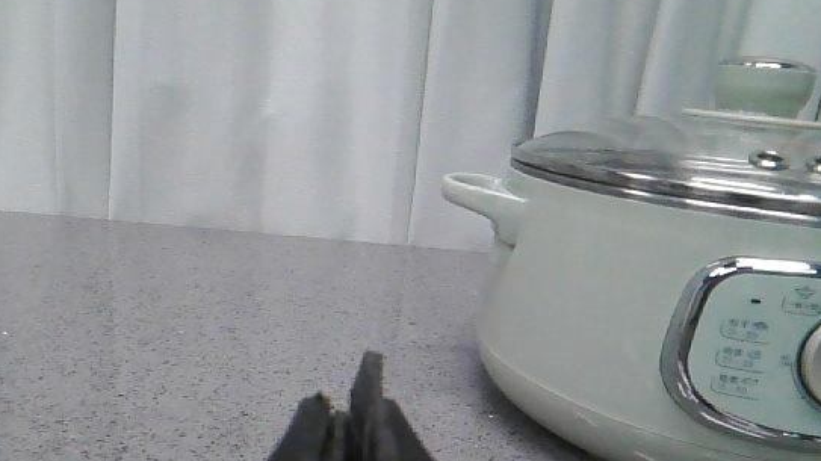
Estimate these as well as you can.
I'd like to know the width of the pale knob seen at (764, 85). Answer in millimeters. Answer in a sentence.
The pale knob seen at (764, 85) measures 26 millimeters across.

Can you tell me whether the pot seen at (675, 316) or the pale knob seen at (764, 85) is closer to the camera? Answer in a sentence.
Depth-wise, of the pot seen at (675, 316) and the pale knob seen at (764, 85), the nearer is the pot.

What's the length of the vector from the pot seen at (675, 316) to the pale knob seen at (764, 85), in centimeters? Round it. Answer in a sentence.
Measured point to point, the pot seen at (675, 316) and the pale knob seen at (764, 85) are 14 centimeters apart.

